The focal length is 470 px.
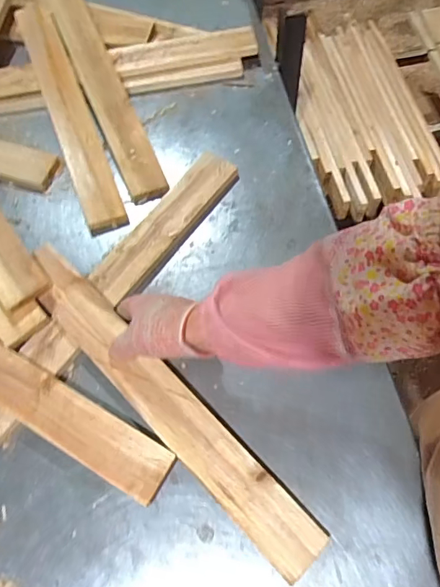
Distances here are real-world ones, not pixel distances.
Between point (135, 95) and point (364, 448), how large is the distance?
0.641m

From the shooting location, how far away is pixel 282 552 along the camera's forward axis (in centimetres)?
46.7

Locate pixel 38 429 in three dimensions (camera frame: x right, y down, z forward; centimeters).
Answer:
(-20.1, 15.1, 51.6)

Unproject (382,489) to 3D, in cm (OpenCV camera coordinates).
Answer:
(17.5, 21.2, 50.6)

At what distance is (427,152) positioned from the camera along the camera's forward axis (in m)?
0.895

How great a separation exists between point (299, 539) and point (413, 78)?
160.4 cm

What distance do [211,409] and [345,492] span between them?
170 millimetres

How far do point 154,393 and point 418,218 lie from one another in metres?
0.353

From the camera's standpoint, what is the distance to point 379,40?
3.477 feet

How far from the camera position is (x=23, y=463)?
1.730 feet

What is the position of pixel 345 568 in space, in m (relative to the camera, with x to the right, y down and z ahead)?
(0.127, 0.278, 0.475)

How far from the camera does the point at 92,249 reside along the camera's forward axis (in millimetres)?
650

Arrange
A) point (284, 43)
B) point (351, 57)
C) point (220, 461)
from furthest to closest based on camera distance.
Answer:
1. point (351, 57)
2. point (284, 43)
3. point (220, 461)

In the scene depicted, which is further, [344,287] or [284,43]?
[284,43]

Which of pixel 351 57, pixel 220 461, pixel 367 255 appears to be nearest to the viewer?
pixel 367 255

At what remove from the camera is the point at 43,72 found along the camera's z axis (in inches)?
29.73

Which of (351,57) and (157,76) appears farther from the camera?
(351,57)

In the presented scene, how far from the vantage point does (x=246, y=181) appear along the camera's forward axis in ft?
2.274

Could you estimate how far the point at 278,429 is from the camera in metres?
0.539

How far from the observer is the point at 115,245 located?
0.648 m

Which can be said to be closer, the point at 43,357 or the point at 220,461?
the point at 220,461

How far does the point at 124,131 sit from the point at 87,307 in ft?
0.966

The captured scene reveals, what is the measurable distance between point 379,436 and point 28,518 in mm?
395
